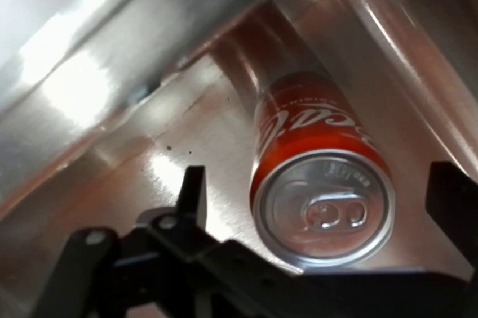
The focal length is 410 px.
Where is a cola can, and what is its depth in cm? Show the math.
Location: (322, 188)
Endpoints: (252, 175), (384, 161)
Size in the image = sqrt((384 - 252)^2 + (175 - 161)^2) = 133 px
Real size ≈ 4.8 cm
Depth = focal length * real size / size in the image = 410 * 4.8 / 133 = 14.8 cm
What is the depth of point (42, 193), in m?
0.269
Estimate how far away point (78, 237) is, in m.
0.108
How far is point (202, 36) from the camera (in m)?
0.124
